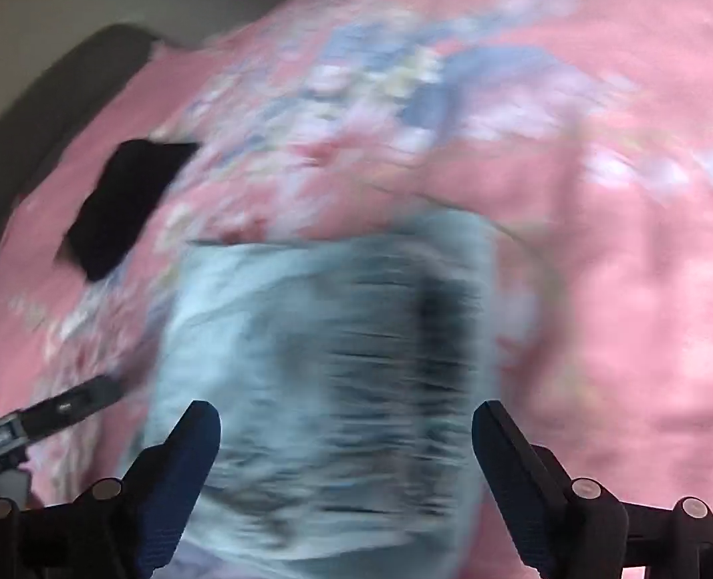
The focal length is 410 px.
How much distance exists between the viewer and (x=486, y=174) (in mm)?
219

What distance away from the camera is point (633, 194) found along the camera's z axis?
15.6cm

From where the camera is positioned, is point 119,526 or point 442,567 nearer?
point 119,526

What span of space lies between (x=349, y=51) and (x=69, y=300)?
615 mm

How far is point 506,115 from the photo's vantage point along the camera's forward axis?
0.766ft

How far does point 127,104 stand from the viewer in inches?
43.12

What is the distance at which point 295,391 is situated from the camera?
0.196 meters

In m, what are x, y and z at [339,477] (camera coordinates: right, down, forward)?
(-0.007, 0.077, 0.157)

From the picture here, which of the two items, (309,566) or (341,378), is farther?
(341,378)

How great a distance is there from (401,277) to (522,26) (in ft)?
0.863

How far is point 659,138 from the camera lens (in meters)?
0.161

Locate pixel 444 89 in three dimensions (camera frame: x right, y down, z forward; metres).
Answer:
(0.068, -0.155, 0.288)

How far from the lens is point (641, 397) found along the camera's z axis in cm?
11.8

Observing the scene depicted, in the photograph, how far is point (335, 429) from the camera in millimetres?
172

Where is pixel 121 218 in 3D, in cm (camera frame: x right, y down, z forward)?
(-35.4, -11.0, 54.9)

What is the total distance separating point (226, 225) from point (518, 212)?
0.272 meters

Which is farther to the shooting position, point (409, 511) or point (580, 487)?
point (409, 511)

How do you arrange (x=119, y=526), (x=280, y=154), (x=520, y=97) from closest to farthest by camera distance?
1. (x=119, y=526)
2. (x=520, y=97)
3. (x=280, y=154)

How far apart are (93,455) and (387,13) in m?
0.616

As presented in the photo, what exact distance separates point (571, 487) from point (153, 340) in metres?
0.347

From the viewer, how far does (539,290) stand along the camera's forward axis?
0.162 m

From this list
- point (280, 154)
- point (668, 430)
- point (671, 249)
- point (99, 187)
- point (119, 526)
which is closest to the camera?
point (119, 526)

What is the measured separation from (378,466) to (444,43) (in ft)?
1.167
